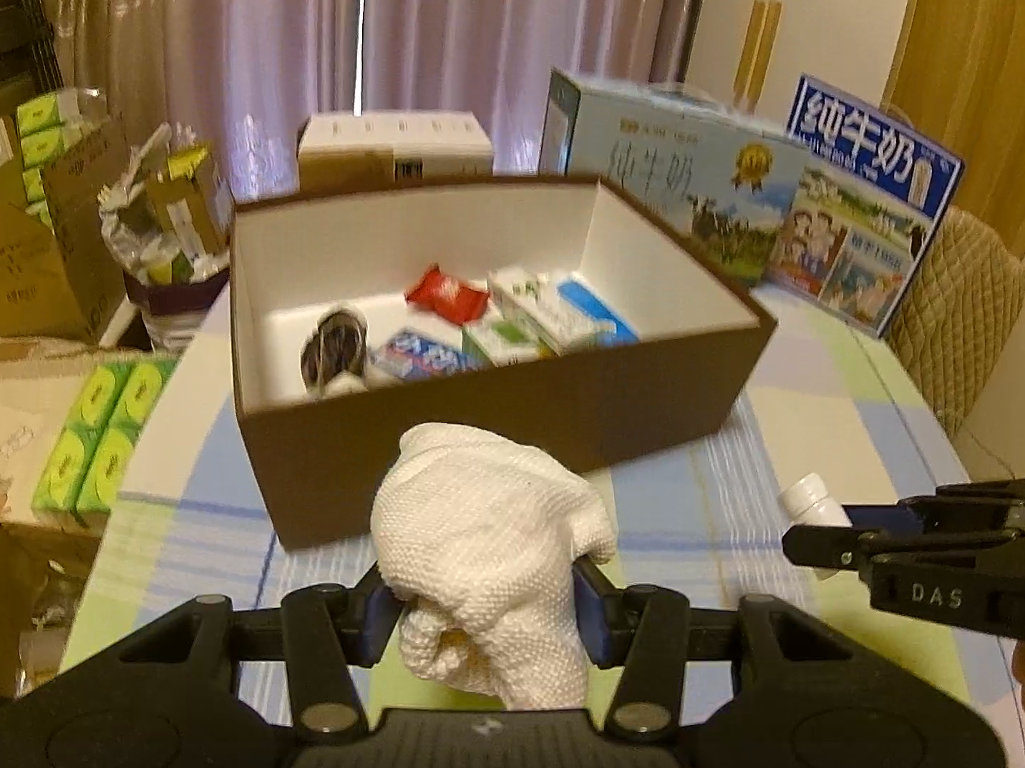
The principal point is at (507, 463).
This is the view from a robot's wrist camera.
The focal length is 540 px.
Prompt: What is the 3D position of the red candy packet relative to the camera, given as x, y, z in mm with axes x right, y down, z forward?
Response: (-43, -127, 460)

